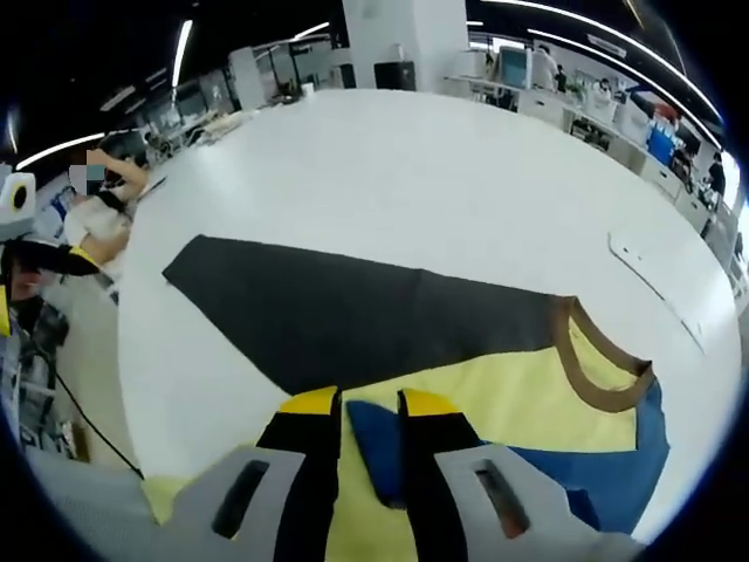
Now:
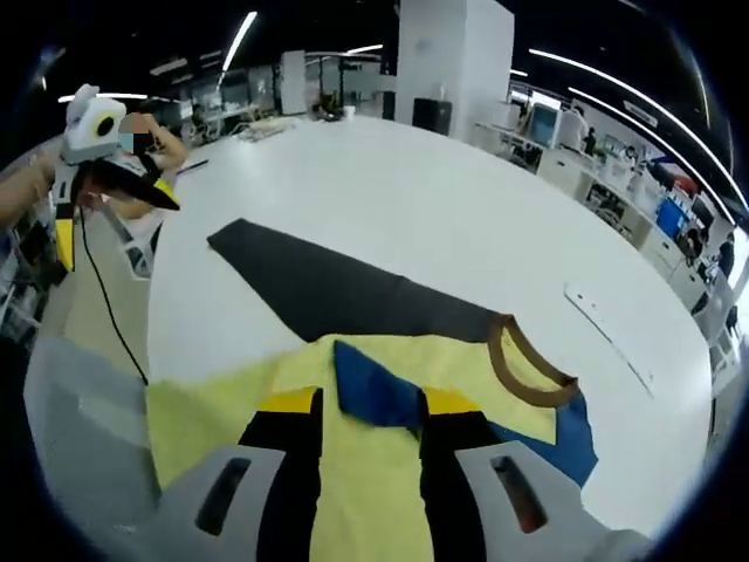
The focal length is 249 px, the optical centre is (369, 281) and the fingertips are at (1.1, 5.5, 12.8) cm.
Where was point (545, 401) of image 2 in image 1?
[624, 402]
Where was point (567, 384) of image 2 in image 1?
[642, 372]
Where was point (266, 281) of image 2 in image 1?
[239, 318]
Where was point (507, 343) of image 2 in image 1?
[577, 339]
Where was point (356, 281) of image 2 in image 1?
[361, 289]
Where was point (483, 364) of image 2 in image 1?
[557, 377]
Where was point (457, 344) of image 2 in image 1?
[521, 359]
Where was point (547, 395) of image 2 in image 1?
[625, 393]
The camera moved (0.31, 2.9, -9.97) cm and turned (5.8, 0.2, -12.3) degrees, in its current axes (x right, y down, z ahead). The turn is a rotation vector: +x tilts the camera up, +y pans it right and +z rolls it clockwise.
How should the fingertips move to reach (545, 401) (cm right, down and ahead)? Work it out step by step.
Match in image 1: (624, 402)
Lens distortion: too large to triangulate
Estimated depth ≈ 19.0 cm
Right of the camera ≈ 18.6 cm
Down from the camera ≈ 12.6 cm
From the fingertips = (right, down, depth) - fingertips = (18.6, 12.6, 19.0) - (1.1, 5.5, 12.8) = (17.5, 7.1, 6.2) cm
Would closing now pinch that exact spot? no
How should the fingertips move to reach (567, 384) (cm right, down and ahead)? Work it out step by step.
Match in image 1: (642, 372)
Lens distortion: too large to triangulate
Estimated depth ≈ 19.7 cm
Right of the camera ≈ 22.5 cm
Down from the camera ≈ 11.7 cm
From the fingertips = (right, down, depth) - fingertips = (22.5, 11.7, 19.7) - (1.1, 5.5, 12.8) = (21.4, 6.2, 6.9) cm
Would closing now pinch that exact spot? no
